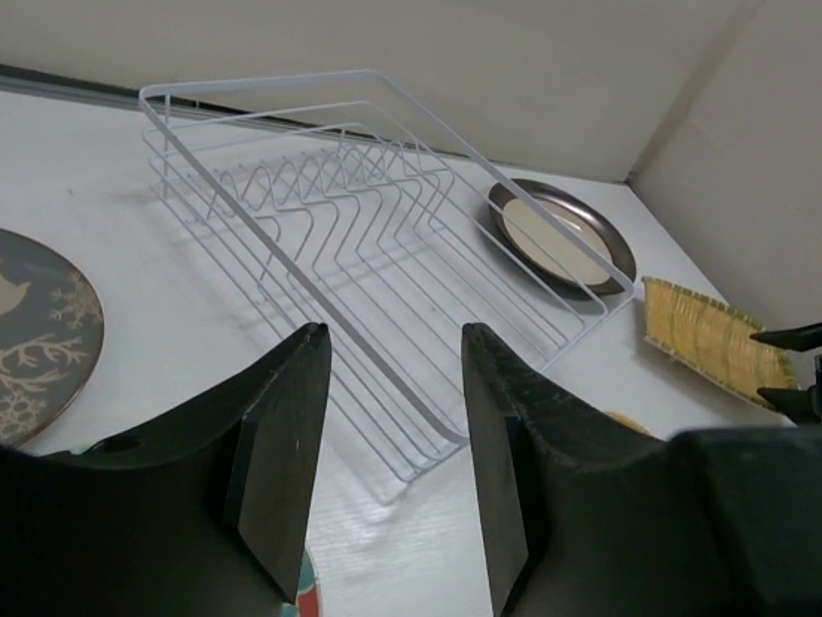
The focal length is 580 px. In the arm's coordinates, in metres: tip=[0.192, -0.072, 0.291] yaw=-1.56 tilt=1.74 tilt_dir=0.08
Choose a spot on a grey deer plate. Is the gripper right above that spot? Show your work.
Grey deer plate: at (20, 320)
Spot straight below the gripper: below the image
Gap right in the image ≈ -0.187 m
Gap up in the image ≈ 0.185 m
Image right, in the arm's axes = (cos(yaw), sin(yaw)) = (cos(-1.56), sin(-1.56)) = (0.011, -1.000)
Image up, in the arm's axes = (-sin(yaw), cos(yaw)) = (1.000, 0.011)
Move = gap right * image right + gap up * image up = -0.187 * (0.011, -1.000) + 0.185 * (1.000, 0.011) = (0.183, 0.189) m
Goal = tip + move = (0.192, -0.072) + (0.183, 0.189) = (0.375, 0.117) m
Distance to move = sqrt(0.183^2 + 0.189^2) = 0.263 m
Lined up (within 0.02 m)? 0.263 >= 0.02, so no
